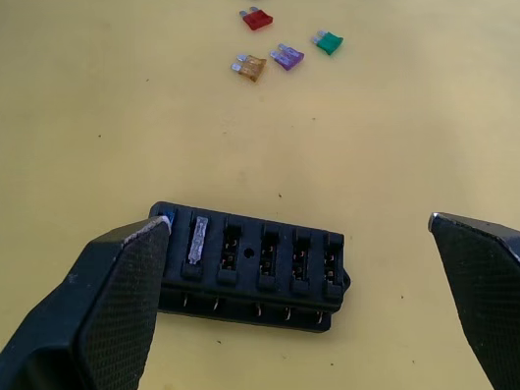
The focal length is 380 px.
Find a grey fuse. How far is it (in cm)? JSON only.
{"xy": [198, 239], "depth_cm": 16.5}
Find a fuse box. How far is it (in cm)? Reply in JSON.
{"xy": [252, 263], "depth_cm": 17.0}
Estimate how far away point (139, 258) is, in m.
0.082
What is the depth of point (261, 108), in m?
0.238
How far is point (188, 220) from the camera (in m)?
0.173
